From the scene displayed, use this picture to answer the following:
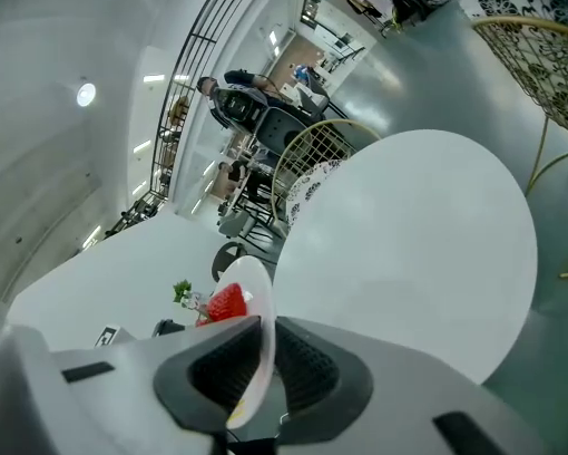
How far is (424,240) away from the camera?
0.570ft

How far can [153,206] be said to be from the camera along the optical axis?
15.718 feet

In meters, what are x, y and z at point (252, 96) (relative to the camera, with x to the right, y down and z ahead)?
(-0.229, -1.025, 1.123)

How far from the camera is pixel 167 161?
4.564m

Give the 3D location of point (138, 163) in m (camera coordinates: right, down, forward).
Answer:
(-4.780, -2.233, 4.308)

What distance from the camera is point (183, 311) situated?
219.3cm

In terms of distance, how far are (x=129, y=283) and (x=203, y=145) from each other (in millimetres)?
3862

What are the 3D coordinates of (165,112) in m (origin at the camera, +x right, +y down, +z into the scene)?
(-3.265, -3.341, 3.608)

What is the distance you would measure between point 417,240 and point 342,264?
0.410 feet

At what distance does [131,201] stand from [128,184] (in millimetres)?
675

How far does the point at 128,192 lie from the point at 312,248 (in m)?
7.058

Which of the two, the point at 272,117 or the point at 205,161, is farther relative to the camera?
the point at 205,161

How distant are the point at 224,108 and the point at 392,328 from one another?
161.0 cm

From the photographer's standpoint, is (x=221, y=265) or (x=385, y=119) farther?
(x=221, y=265)

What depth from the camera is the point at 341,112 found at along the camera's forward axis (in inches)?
79.43

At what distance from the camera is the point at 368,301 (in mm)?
201

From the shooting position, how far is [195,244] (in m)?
3.274

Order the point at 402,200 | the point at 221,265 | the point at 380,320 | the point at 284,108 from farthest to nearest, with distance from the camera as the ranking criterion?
the point at 221,265
the point at 284,108
the point at 402,200
the point at 380,320

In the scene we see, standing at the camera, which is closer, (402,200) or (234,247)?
(402,200)

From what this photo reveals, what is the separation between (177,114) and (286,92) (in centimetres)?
332.6

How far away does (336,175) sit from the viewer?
1.374 ft

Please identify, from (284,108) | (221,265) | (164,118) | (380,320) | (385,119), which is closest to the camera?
(380,320)

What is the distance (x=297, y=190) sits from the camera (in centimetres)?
78.3
